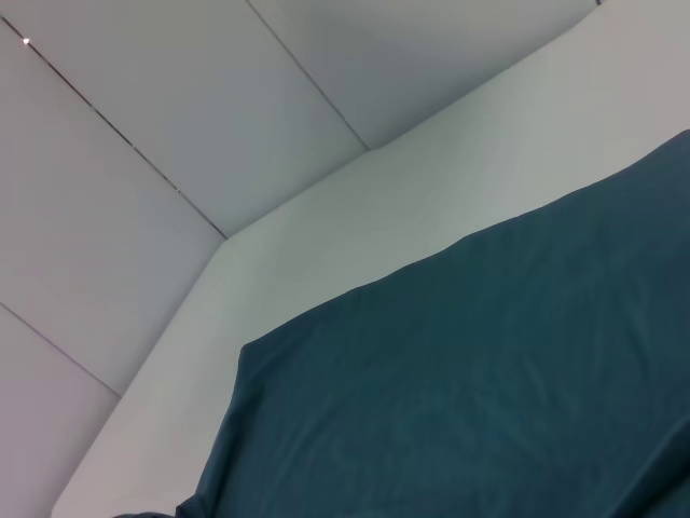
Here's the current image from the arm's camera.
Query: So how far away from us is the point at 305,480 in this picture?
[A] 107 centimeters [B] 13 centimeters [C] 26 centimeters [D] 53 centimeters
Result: D
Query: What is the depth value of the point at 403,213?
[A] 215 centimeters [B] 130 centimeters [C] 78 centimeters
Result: C
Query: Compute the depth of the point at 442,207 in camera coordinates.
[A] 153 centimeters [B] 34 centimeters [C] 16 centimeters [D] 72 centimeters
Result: D
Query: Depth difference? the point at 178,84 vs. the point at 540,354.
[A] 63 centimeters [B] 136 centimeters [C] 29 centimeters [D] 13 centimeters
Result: A
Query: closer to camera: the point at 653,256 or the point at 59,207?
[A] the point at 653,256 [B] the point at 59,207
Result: A
